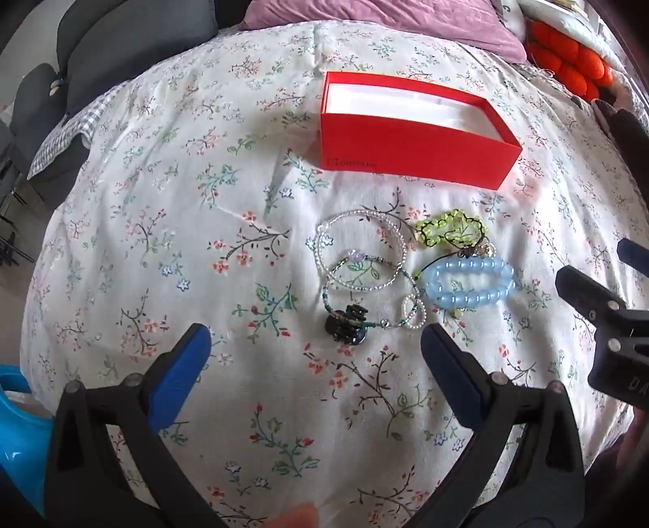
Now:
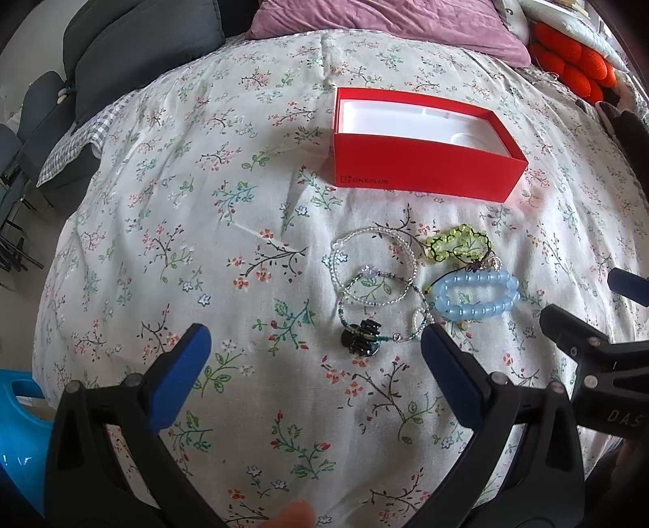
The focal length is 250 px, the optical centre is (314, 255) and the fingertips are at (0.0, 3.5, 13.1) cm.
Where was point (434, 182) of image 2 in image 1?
[424, 166]
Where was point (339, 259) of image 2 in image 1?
[324, 243]
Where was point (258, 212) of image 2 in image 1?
[241, 195]
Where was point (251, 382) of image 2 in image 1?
[229, 372]
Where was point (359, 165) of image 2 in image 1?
[347, 147]
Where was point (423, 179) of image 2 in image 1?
[414, 163]
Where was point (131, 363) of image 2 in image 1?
[109, 351]
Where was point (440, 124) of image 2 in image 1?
[432, 109]
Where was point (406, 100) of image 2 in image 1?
[397, 85]
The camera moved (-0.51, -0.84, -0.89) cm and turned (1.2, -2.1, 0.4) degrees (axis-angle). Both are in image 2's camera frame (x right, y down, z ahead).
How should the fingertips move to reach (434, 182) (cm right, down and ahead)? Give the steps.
In image 1: (424, 166)
Lens distortion: too large to triangulate
Depth ≈ 19.3 cm
Right of the camera ≈ 10.5 cm
Down from the camera ≈ -6.4 cm
Offset = (right, down, depth) − fingertips = (10.5, -6.4, 19.3) − (0.0, 3.5, 13.1) = (10.5, -9.9, 6.2) cm
If I closed now, would that point be between the fingertips? no
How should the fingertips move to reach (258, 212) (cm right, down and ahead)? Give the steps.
In image 1: (241, 195)
Lens distortion: too large to triangulate
Depth ≈ 20.5 cm
Right of the camera = (x − centre x) × depth ÷ focal length = (258 − 314) × 20.5 ÷ 250 = -4.6 cm
Down from the camera = (y − centre y) × depth ÷ focal length = (212 − 255) × 20.5 ÷ 250 = -3.5 cm
Offset = (right, down, depth) − fingertips = (-4.6, -3.5, 20.5) − (0.0, 3.5, 13.1) = (-4.6, -7.0, 7.4) cm
If I closed now, would that point be between the fingertips? no
